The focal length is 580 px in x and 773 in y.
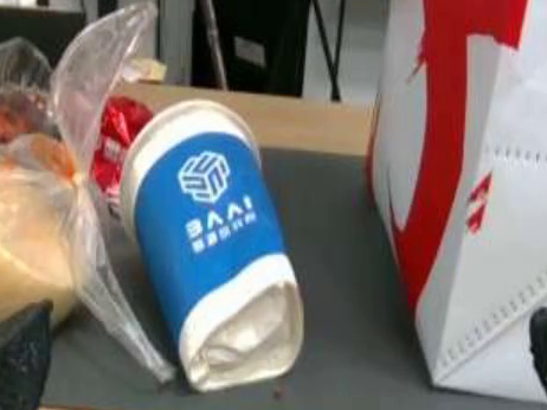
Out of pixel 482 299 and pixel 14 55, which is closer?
pixel 482 299

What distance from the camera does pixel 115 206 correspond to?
429 mm

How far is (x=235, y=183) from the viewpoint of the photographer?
1.021ft

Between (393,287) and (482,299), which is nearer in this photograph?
(482,299)

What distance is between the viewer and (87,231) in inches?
12.15

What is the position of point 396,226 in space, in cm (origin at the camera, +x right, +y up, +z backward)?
(7.8, -1.1, -37.3)

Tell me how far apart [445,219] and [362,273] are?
11.3 cm

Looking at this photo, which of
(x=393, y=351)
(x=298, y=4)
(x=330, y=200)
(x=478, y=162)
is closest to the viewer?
(x=478, y=162)

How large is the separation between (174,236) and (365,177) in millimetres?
320

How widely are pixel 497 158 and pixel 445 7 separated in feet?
0.250

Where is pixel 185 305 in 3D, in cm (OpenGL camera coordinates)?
(-4.4, -3.8, -28.1)

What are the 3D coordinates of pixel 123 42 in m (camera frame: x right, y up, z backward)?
(-0.089, 0.071, -0.342)

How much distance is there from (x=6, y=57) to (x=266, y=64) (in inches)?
85.01

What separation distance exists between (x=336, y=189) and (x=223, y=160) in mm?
242

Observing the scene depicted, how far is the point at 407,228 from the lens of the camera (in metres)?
0.351

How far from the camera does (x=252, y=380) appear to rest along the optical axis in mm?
288

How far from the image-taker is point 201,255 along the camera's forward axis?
0.289 m

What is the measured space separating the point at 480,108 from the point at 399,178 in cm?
10.6

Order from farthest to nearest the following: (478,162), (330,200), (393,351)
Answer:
(330,200)
(393,351)
(478,162)

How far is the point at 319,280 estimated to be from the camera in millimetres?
389

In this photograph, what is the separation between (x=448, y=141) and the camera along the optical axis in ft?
0.983

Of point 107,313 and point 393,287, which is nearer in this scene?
point 107,313

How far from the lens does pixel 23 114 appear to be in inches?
20.94
